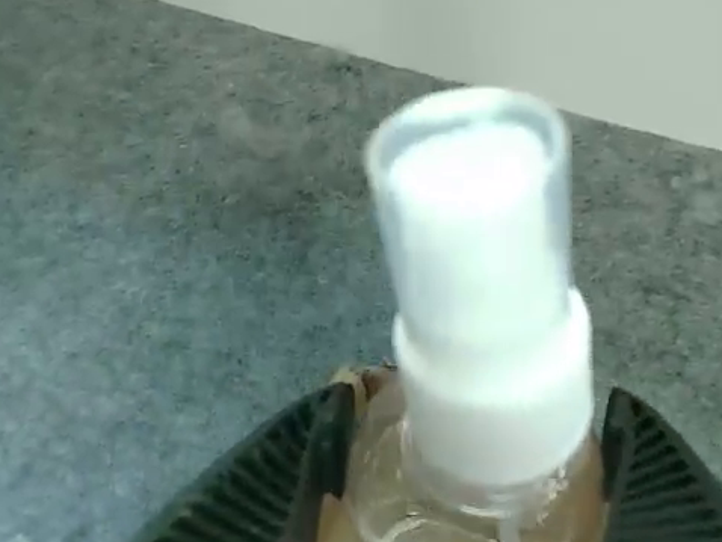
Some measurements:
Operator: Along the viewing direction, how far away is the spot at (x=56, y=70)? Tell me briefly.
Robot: The camera is separated from the spot at (x=56, y=70) by 11.8 inches.
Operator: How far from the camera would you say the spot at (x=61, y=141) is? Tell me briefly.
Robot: From the viewpoint of this photo, the spot at (x=61, y=141) is 10.8 inches away.
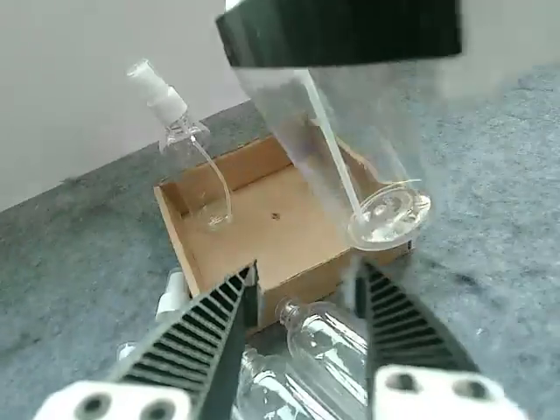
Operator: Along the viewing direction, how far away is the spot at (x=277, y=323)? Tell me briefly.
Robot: The camera is separated from the spot at (x=277, y=323) by 10.5 inches.
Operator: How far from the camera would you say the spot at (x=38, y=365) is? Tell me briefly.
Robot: From the viewpoint of this photo, the spot at (x=38, y=365) is 11.1 inches away.
